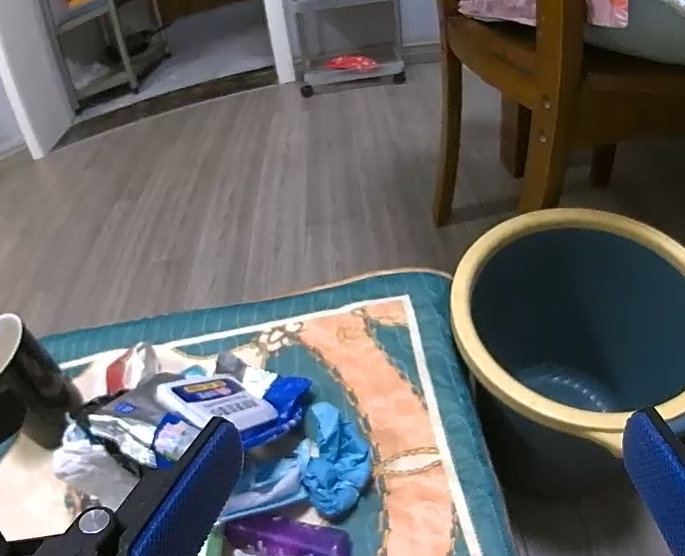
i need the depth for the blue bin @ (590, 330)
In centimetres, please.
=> 53.0
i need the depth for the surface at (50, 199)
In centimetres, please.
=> 133.5
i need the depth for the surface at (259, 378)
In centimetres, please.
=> 40.0
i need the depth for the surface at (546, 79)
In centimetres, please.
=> 38.7
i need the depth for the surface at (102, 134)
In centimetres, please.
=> 164.8
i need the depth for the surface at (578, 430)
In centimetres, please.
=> 29.1
